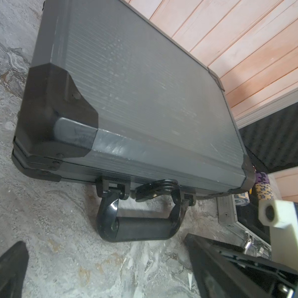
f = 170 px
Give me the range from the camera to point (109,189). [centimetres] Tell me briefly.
The picture puts point (109,189) at a depth of 15.8 centimeters.

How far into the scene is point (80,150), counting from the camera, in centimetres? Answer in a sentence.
Relative to the camera, point (80,150) sits at a depth of 10.5 centimeters.

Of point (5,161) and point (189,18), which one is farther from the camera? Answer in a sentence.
Between point (189,18) and point (5,161), the more distant from the lens is point (189,18).

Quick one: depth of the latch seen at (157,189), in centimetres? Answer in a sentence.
The z-distance from the camera to the latch seen at (157,189) is 19.0 centimeters.

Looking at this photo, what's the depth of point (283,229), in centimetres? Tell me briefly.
The camera depth at point (283,229) is 23.9 centimeters.

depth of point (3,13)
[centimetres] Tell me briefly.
The camera is separated from point (3,13) by 19.3 centimeters.

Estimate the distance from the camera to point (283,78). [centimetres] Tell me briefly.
The camera depth at point (283,78) is 62.0 centimeters.

